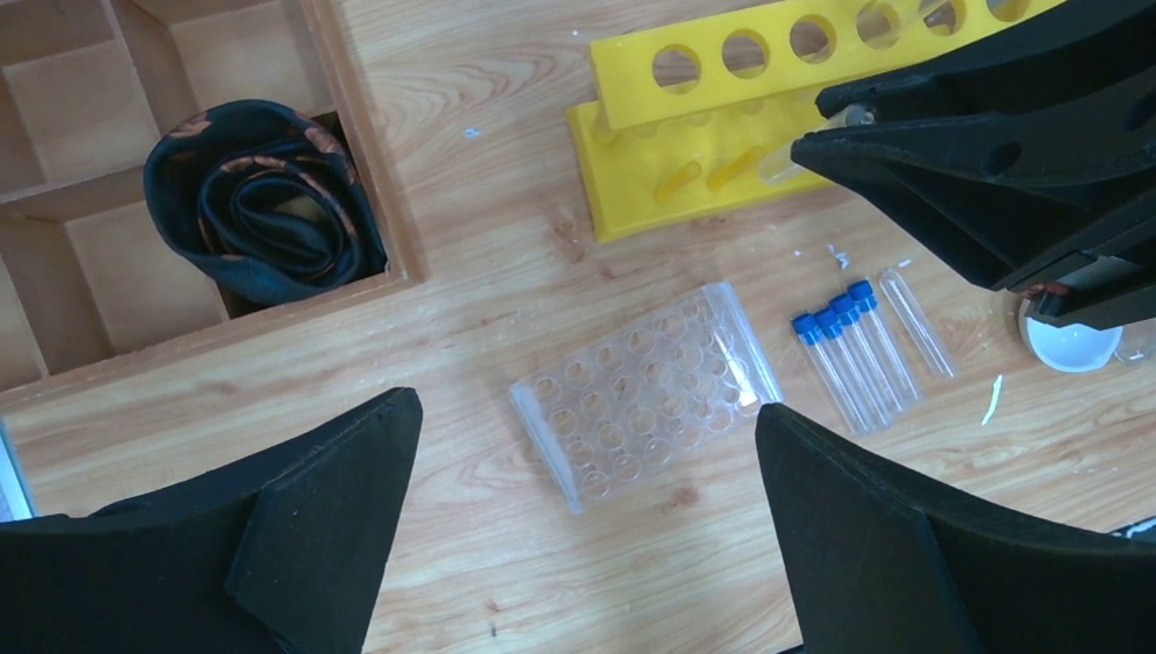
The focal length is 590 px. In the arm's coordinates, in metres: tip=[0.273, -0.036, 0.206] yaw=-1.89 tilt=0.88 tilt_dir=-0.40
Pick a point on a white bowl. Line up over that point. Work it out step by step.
White bowl: pixel (1073, 348)
Going straight down, the gripper lands at: (559, 365)
Offset right in the image ≈ 0.315 m
Offset up in the image ≈ 0.015 m
Image right, in the arm's axes = (cos(yaw), sin(yaw)) = (cos(-1.89), sin(-1.89)) = (-0.314, -0.949)
Image up, in the arm's axes = (-sin(yaw), cos(yaw)) = (0.949, -0.314)
Move = offset right · image right + offset up · image up = 0.315 · (-0.314, -0.949) + 0.015 · (0.949, -0.314) = (-0.085, -0.304) m
Goal = tip + move = (0.273, -0.036) + (-0.085, -0.304) = (0.188, -0.340) m
Length of the move = √((-0.085)² + (-0.304)²) = 0.316 m
Lined up before moving (within 0.02 m)? 0.316 ≥ 0.02, so no
